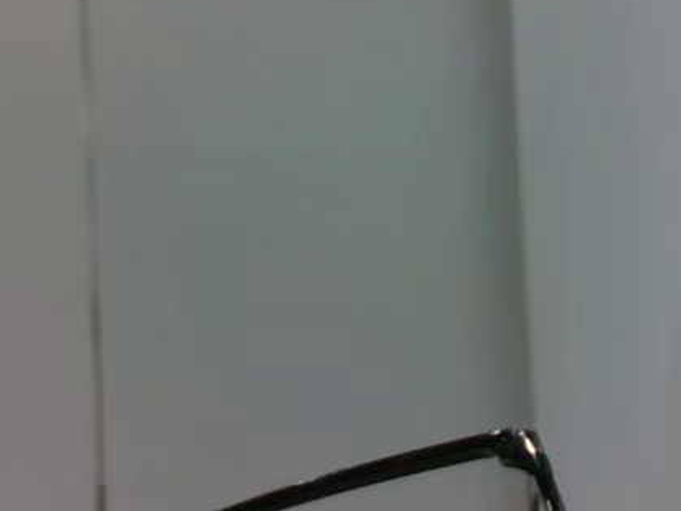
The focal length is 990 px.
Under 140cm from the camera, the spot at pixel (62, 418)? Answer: Yes
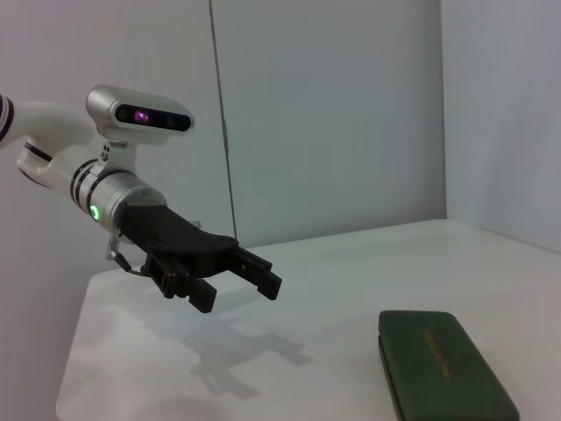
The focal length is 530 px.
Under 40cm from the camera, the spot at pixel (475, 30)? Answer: No
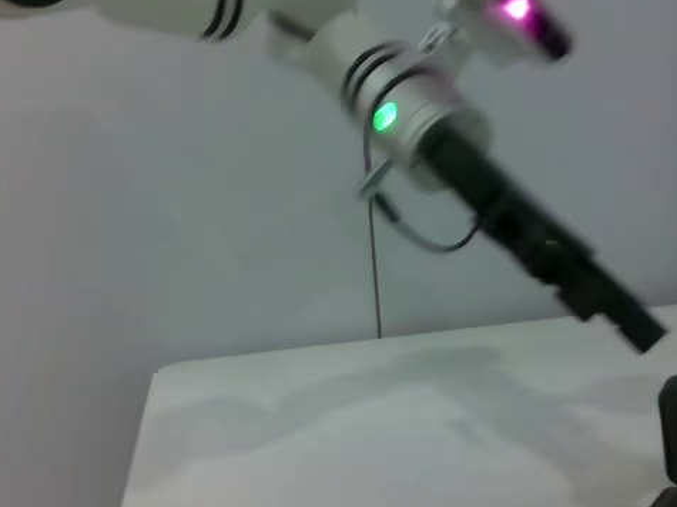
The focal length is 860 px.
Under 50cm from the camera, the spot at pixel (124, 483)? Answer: No
